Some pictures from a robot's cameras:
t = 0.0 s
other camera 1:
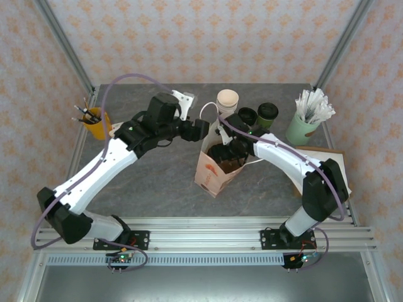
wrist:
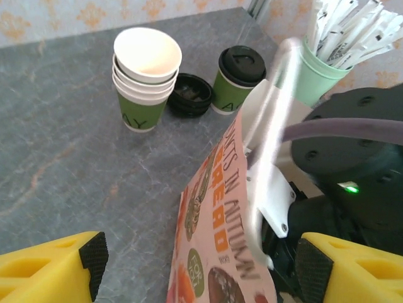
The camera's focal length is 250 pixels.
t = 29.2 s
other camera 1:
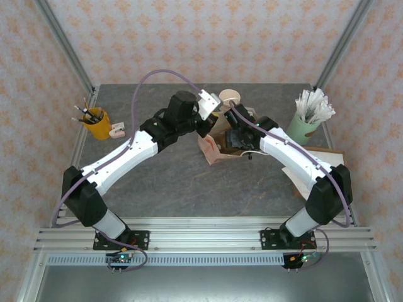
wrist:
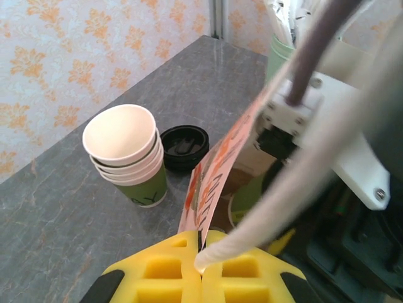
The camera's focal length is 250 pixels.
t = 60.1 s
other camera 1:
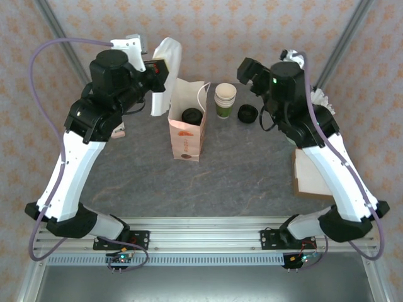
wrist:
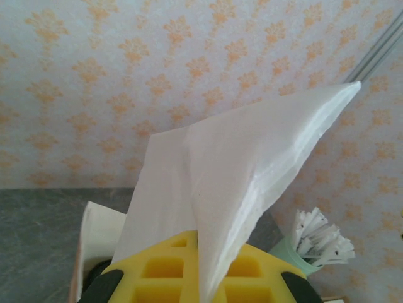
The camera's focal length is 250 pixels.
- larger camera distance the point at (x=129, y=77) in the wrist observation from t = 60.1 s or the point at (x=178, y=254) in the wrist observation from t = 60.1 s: the point at (x=129, y=77) in the wrist observation from t = 60.1 s
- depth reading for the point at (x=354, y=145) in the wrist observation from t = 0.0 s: 12 centimetres
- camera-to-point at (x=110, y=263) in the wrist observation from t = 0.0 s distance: 34 centimetres
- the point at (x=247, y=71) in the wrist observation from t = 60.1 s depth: 60 centimetres
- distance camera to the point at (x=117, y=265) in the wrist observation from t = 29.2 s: 7 centimetres
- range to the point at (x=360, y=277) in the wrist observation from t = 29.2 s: 13 centimetres
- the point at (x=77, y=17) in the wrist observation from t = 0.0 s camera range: 49 centimetres
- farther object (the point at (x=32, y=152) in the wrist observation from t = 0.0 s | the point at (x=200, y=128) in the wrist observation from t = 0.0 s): the point at (x=200, y=128) in the wrist observation from t = 0.0 s
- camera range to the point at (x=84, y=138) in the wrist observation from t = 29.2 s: 29 centimetres
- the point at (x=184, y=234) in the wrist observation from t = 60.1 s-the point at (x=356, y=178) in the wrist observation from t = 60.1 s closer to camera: the point at (x=184, y=234) in the wrist observation from t = 60.1 s
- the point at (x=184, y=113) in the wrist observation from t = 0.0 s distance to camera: 46 centimetres
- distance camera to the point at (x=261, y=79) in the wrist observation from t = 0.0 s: 43 centimetres
